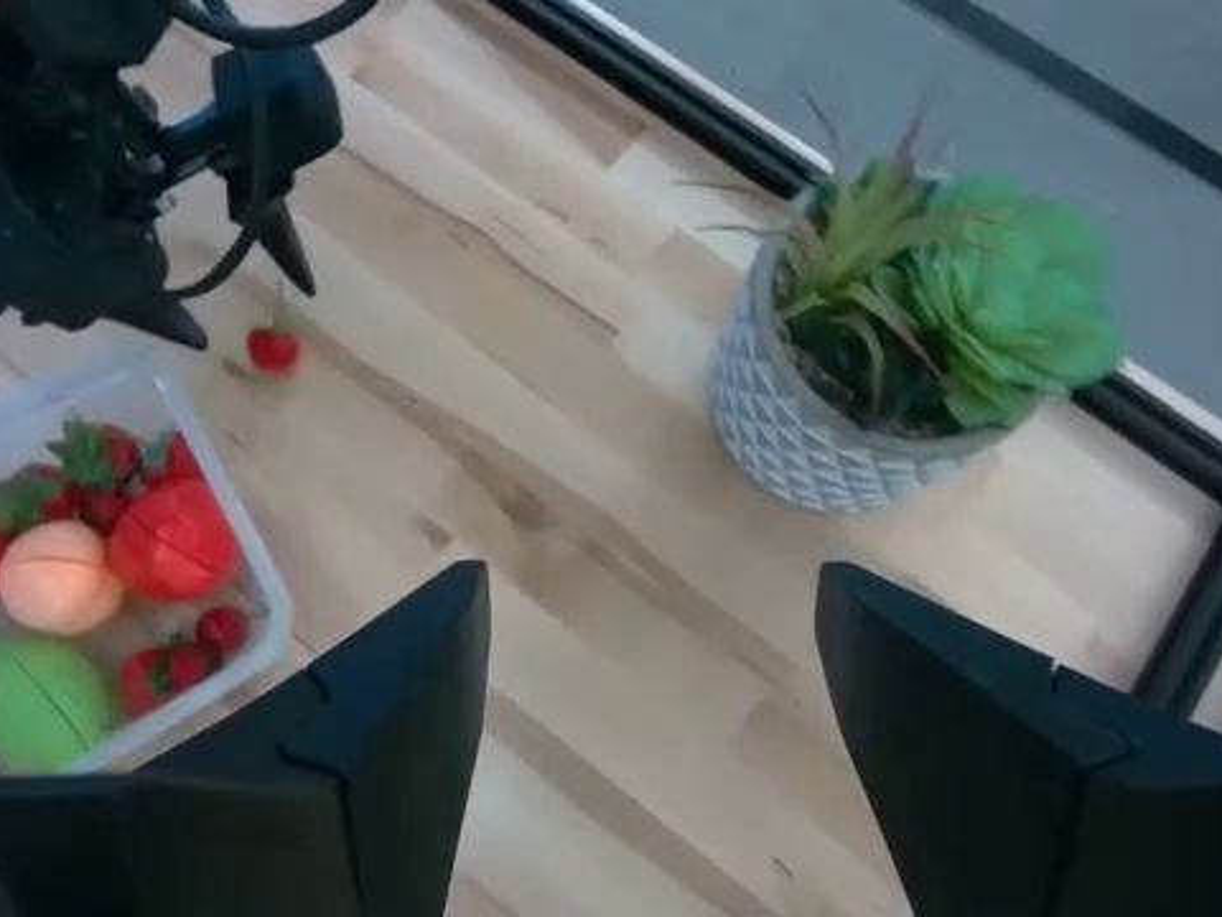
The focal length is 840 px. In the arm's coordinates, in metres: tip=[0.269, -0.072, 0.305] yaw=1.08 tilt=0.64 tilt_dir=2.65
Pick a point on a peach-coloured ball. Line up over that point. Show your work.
Peach-coloured ball: at (59, 587)
Where the gripper would land: (615, 668)
Offset right in the picture ≈ -0.245 m
Offset up in the picture ≈ 0.030 m
Picture right, in the arm's axes = (cos(yaw), sin(yaw)) = (cos(1.08), sin(1.08)) = (0.471, 0.882)
Picture up, in the arm's axes = (-sin(yaw), cos(yaw)) = (-0.882, 0.471)
Move = offset right · picture right + offset up · picture up = -0.245 · (0.471, 0.882) + 0.030 · (-0.882, 0.471) = (-0.142, -0.202) m
Goal = tip + move = (0.269, -0.072) + (-0.142, -0.202) = (0.127, -0.274) m
Distance to move = √((-0.142)² + (-0.202)²) = 0.247 m
Lined up to begin with (within 0.02 m)? 0.247 ≥ 0.02, so no
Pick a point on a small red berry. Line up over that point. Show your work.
Small red berry: at (276, 345)
Where the gripper would land: (615, 668)
Offset right in the picture ≈ -0.178 m
Offset up in the picture ≈ 0.162 m
Picture right, in the arm's axes = (cos(yaw), sin(yaw)) = (cos(1.08), sin(1.08)) = (0.471, 0.882)
Picture up, in the arm's axes = (-sin(yaw), cos(yaw)) = (-0.882, 0.471)
Move = offset right · picture right + offset up · picture up = -0.178 · (0.471, 0.882) + 0.162 · (-0.882, 0.471) = (-0.227, -0.081) m
Goal = tip + move = (0.269, -0.072) + (-0.227, -0.081) = (0.042, -0.153) m
Distance to move = √((-0.227)² + (-0.081)²) = 0.241 m
Lined up to begin with (within 0.02 m)? 0.241 ≥ 0.02, so no
